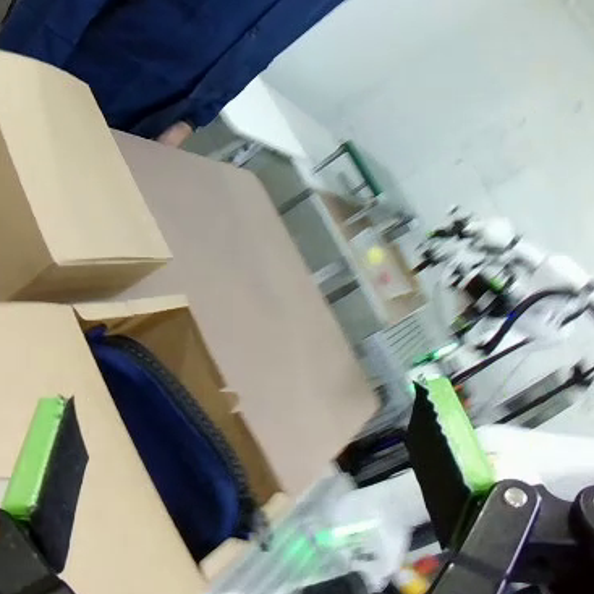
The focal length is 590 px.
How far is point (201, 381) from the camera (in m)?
0.609
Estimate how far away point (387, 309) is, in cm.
205.3
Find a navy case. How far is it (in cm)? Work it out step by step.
Location: (172, 439)
Opposite edges: (128, 337), (229, 539)
Size in pixels = sqrt((229 - 128)**2 + (539 - 337)**2) = 226 px
True size ~ 19.1 cm
Distance = focal length * true size / size in pixels = 590 * 19.1 / 226 = 49.9 cm
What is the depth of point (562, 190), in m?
3.015
